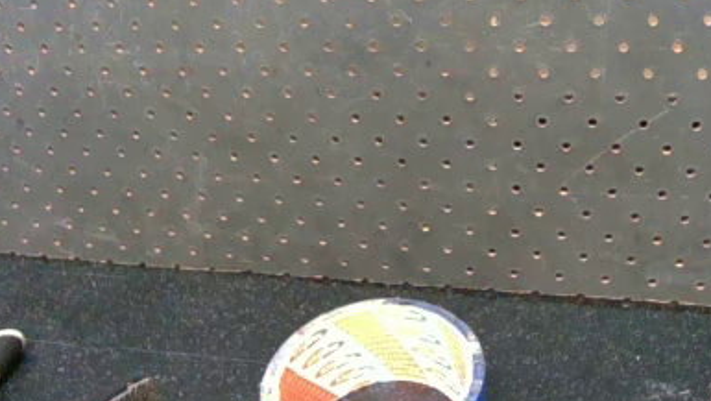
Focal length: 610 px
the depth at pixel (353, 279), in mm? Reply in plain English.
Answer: Close to 383 millimeters.
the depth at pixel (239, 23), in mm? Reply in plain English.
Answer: Close to 342 millimeters.
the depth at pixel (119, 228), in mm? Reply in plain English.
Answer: Close to 425 millimeters.
